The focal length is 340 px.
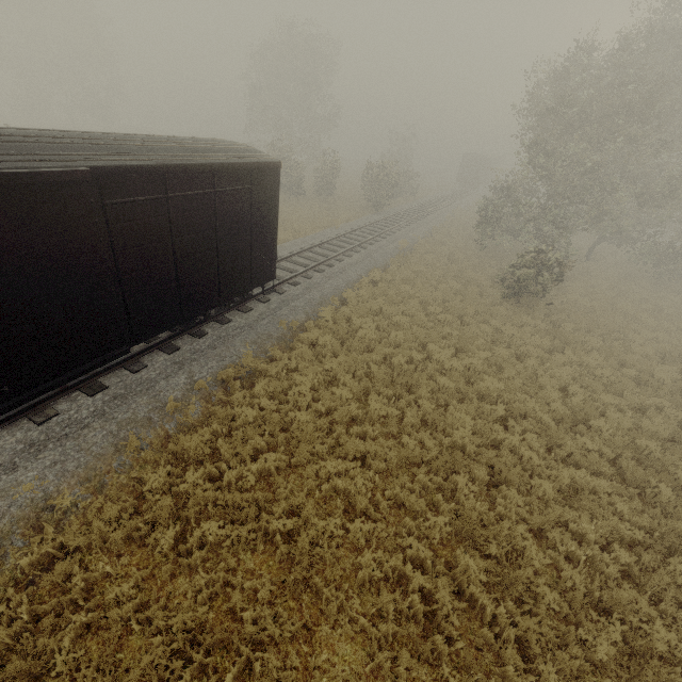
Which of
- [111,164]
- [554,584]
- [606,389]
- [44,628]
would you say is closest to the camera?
[44,628]

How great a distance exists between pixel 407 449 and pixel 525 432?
408cm

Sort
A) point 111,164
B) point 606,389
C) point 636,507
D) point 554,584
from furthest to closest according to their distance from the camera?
1. point 606,389
2. point 636,507
3. point 554,584
4. point 111,164

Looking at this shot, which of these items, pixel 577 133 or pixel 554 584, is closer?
pixel 554 584

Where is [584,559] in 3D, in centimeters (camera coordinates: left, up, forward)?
(-495, -445, 693)

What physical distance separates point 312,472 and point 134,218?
6287 millimetres

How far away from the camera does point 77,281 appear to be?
610 cm

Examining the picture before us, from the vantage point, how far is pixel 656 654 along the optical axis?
5.35m

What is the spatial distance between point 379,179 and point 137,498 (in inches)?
1144

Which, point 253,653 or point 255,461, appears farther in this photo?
point 255,461

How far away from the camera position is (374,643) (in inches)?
202

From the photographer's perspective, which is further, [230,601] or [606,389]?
[606,389]

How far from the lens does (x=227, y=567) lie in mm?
5797

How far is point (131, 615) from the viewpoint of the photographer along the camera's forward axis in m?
4.95

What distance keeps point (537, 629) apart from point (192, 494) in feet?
20.8

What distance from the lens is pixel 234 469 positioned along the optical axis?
23.4 ft

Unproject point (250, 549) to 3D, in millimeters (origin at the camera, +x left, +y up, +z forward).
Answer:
(1636, -3785, 6195)

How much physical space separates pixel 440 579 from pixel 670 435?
9.67 metres

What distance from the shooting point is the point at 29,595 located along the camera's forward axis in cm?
518

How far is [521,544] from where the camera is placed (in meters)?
6.64
